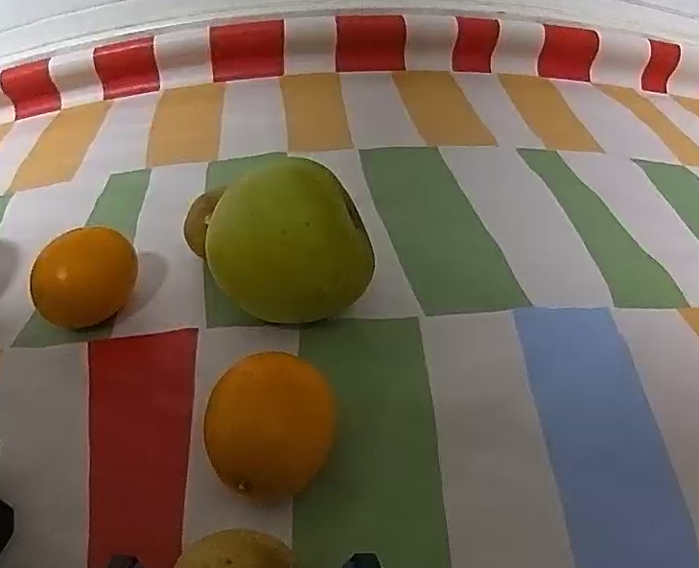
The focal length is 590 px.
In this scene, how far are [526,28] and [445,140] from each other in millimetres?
136

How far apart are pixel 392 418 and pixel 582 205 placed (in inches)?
5.81

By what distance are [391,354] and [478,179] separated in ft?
0.381

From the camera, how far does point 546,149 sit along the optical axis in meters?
0.286

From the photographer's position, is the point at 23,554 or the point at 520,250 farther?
the point at 520,250

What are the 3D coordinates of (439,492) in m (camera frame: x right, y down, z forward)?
(0.024, 0.050, 0.140)

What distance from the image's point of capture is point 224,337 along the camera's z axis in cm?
18.0

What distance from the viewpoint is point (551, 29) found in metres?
0.350

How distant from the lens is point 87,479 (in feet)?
0.454

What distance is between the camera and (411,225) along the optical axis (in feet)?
0.747

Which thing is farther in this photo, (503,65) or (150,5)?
(503,65)

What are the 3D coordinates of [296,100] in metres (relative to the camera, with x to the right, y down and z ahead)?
(-0.026, -0.105, 0.325)

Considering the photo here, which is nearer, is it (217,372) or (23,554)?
(23,554)

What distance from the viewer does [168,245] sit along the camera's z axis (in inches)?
8.60

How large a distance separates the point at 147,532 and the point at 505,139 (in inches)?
9.81

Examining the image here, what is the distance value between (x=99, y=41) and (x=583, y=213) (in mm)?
291

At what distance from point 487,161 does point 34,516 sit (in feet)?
0.776

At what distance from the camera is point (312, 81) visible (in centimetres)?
34.8

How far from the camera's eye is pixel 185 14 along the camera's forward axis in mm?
341

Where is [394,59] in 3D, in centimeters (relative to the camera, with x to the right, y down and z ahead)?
(3.3, -14.3, 35.8)

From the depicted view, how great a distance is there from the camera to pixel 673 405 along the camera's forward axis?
0.164 meters

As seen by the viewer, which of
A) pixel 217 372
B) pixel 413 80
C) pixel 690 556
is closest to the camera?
pixel 690 556

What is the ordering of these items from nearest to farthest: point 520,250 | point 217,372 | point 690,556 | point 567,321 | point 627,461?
point 690,556 → point 627,461 → point 217,372 → point 567,321 → point 520,250
